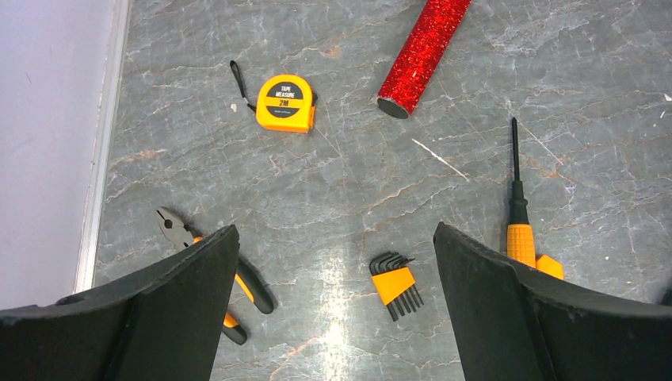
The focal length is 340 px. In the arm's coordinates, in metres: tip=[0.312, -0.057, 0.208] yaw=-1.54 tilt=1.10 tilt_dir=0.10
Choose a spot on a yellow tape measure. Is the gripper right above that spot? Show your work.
Yellow tape measure: at (283, 110)
Spot straight below the gripper: (367, 252)
Offset right in the image ≈ -0.082 m
Offset up in the image ≈ 0.143 m
Image right, in the arm's axes = (cos(yaw), sin(yaw)) = (cos(-1.54), sin(-1.54)) = (0.031, -1.000)
Image up, in the arm's axes = (-sin(yaw), cos(yaw)) = (1.000, 0.031)
Move = offset right × image right + offset up × image up = -0.082 × (0.031, -1.000) + 0.143 × (1.000, 0.031) = (0.140, 0.086) m
Target = tip + move = (0.312, -0.057) + (0.140, 0.086) = (0.452, 0.029) m
Length of the move = √(0.140² + 0.086²) = 0.164 m
Lined up (within 0.02 m)? 0.164 ≥ 0.02, so no
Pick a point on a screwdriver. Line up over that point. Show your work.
Screwdriver: at (519, 230)
Spot straight below the gripper: (367, 252)
Offset right in the image ≈ 0.138 m
Offset up in the image ≈ 0.017 m
Image right, in the arm's axes = (cos(yaw), sin(yaw)) = (cos(-1.54), sin(-1.54)) = (0.031, -1.000)
Image up, in the arm's axes = (-sin(yaw), cos(yaw)) = (1.000, 0.031)
Move = offset right × image right + offset up × image up = 0.138 × (0.031, -1.000) + 0.017 × (1.000, 0.031) = (0.021, -0.137) m
Target = tip + move = (0.312, -0.057) + (0.021, -0.137) = (0.333, -0.194) m
Length of the move = √(0.021² + (-0.137)²) = 0.139 m
Lined up before moving (within 0.02 m)? 0.139 ≥ 0.02, so no
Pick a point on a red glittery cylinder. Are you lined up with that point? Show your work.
Red glittery cylinder: at (441, 15)
Spot straight below the gripper: (367, 252)
Offset right in the image ≈ 0.080 m
Offset up in the image ≈ 0.225 m
Image right, in the arm's axes = (cos(yaw), sin(yaw)) = (cos(-1.54), sin(-1.54)) = (0.031, -1.000)
Image up, in the arm's axes = (-sin(yaw), cos(yaw)) = (1.000, 0.031)
Move = offset right × image right + offset up × image up = 0.080 × (0.031, -1.000) + 0.225 × (1.000, 0.031) = (0.227, -0.073) m
Target = tip + move = (0.312, -0.057) + (0.227, -0.073) = (0.539, -0.130) m
Length of the move = √(0.227² + (-0.073)²) = 0.238 m
Lined up (within 0.02 m)? 0.238 ≥ 0.02, so no
